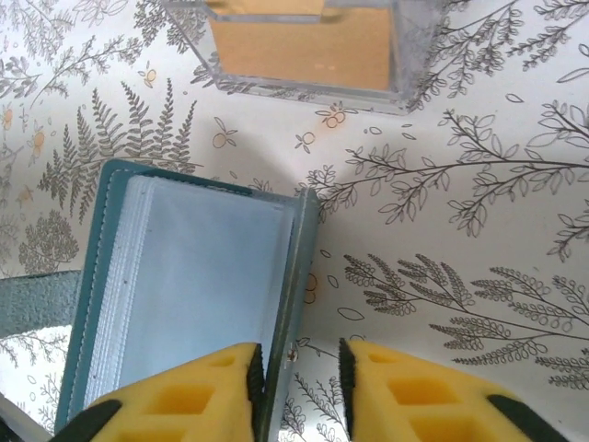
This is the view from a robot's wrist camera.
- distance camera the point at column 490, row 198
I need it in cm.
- About 12.6 cm from the camera.
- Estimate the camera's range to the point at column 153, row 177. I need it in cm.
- Approximately 13.3 cm.
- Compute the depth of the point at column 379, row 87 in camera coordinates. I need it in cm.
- 13.7 cm.
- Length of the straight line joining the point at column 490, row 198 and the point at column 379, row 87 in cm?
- About 5.8 cm apart.
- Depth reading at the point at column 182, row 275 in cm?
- It's 13.0 cm away.
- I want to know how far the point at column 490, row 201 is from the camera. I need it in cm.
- It's 12.7 cm away.
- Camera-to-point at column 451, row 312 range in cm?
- Looks like 12.9 cm.
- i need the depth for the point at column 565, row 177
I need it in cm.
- 11.7 cm, roughly.
